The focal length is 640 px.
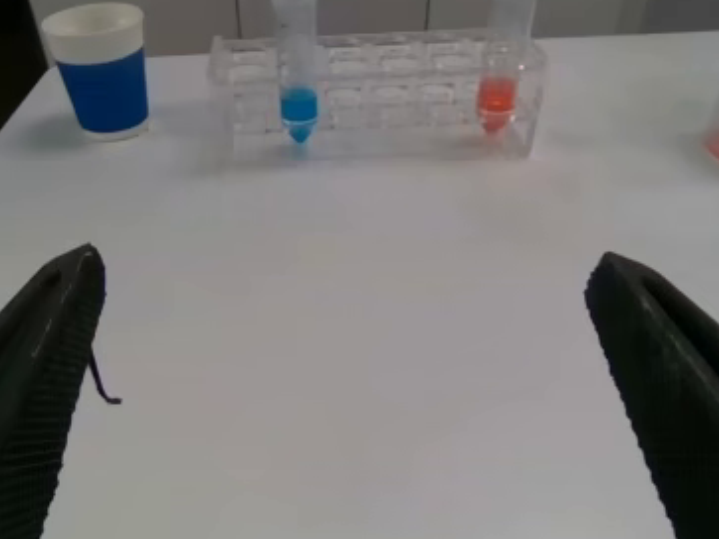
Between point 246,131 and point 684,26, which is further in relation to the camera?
point 684,26

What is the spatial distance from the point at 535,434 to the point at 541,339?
63 millimetres

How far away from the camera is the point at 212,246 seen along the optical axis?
1.337ft

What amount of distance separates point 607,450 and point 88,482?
0.767ft

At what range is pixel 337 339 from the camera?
0.346m

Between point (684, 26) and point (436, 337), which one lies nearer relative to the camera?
point (436, 337)

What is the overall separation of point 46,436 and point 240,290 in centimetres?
29.3

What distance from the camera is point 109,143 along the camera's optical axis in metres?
0.516

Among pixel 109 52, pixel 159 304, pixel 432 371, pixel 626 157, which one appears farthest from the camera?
pixel 626 157

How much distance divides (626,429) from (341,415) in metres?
0.132

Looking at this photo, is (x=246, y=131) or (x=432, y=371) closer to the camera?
(x=432, y=371)

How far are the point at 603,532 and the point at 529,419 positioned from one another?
5.9cm

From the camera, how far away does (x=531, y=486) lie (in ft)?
0.926

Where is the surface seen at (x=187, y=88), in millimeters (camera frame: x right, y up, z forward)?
(-166, 173, 604)

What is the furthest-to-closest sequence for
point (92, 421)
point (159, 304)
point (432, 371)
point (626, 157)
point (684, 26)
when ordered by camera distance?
1. point (684, 26)
2. point (626, 157)
3. point (159, 304)
4. point (432, 371)
5. point (92, 421)

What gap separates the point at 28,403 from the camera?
3.12 inches

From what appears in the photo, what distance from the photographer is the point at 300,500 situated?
27.1cm

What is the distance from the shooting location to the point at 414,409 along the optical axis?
313 millimetres

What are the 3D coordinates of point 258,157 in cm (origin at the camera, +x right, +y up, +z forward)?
(-8.0, 8.7, 49.7)

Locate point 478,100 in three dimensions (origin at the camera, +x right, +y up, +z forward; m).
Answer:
(0.085, 0.124, 0.487)

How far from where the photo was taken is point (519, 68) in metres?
0.477

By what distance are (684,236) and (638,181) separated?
6.7cm

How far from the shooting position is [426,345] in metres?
0.346
